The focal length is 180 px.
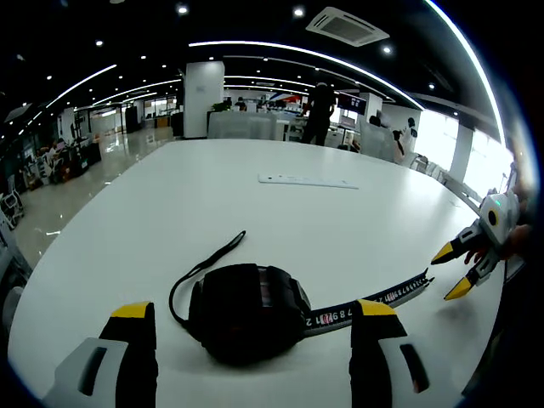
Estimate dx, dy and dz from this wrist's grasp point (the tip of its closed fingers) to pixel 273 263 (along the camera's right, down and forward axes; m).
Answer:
(0.010, 0.002, 0.107)

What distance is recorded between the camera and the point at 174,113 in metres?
4.226

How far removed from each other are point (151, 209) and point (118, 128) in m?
6.233

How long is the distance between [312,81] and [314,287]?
7.038 metres

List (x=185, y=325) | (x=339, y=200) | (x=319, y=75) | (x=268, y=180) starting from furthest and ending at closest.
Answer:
(x=319, y=75), (x=268, y=180), (x=339, y=200), (x=185, y=325)

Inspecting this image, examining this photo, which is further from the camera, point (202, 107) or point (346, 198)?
point (202, 107)

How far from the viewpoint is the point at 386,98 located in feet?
13.907

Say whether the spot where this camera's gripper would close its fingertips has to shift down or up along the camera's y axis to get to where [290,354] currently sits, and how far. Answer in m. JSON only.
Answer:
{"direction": "down", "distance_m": 0.068}

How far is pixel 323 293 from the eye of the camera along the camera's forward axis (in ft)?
0.609

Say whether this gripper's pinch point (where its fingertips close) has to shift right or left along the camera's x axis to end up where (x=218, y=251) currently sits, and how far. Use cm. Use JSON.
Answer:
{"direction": "left", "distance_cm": 6.0}

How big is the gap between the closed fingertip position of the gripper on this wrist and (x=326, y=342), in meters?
0.090

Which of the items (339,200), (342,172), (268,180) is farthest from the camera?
(342,172)

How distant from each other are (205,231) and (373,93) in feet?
23.433

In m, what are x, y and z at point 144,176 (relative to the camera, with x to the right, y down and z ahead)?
(-0.332, -0.110, 0.425)

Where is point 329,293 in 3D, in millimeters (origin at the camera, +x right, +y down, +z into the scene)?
(78, 91, 186)

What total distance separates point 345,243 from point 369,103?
262.88 inches

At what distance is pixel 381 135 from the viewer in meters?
1.239

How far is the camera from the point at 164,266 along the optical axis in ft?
0.644

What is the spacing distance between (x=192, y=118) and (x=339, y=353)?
528.4cm

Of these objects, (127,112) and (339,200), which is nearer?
(339,200)

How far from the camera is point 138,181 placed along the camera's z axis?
15.61 inches

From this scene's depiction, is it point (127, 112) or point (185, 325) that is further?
point (127, 112)

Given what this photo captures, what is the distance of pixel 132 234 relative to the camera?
0.771 feet

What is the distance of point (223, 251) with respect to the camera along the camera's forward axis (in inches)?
8.89

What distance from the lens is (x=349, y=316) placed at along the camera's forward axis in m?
0.151

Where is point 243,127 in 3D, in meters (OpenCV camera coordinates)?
(-0.124, -0.573, 1.085)

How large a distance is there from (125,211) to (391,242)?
51.4 cm
